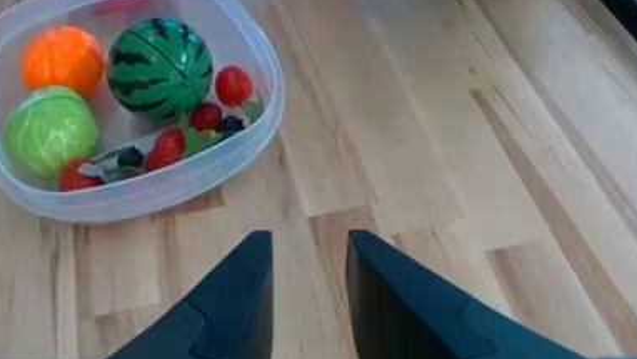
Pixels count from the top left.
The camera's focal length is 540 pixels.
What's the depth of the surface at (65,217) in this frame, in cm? 27.1 centimeters.
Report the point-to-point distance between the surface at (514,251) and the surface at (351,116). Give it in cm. 12.9 centimeters.
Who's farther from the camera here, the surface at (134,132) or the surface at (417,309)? The surface at (134,132).
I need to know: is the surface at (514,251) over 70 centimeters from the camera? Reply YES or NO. NO.
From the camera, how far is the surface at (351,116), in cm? 36.3 centimeters.
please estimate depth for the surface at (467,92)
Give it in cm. 38.2 centimeters.
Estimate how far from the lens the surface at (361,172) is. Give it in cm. 33.8 centimeters.
